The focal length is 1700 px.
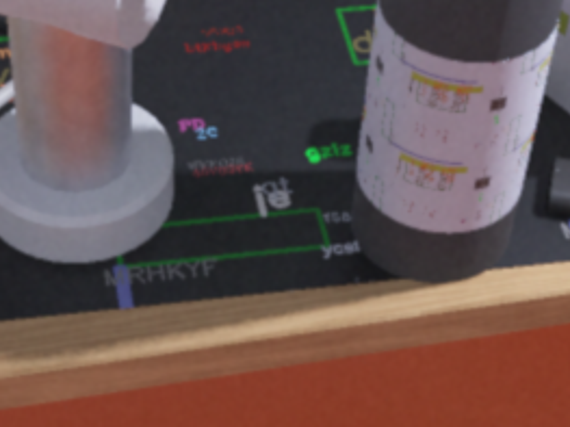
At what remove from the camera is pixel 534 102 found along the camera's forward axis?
852 millimetres

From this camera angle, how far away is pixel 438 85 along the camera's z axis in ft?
2.697

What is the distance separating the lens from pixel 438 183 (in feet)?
2.840

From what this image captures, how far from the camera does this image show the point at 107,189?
90.6cm

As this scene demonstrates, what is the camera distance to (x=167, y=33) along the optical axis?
105.4cm

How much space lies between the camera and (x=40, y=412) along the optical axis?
1.715 metres

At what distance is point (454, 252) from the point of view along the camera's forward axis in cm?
90.3

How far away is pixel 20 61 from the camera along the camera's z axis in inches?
33.53

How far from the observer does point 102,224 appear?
89.3cm
